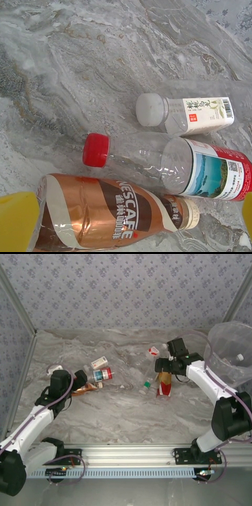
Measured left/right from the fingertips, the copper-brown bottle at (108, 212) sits 24 millimeters left.
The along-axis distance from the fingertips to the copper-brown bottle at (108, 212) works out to 43 millimeters.
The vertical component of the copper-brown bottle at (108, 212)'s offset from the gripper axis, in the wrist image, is 55 millimeters down.
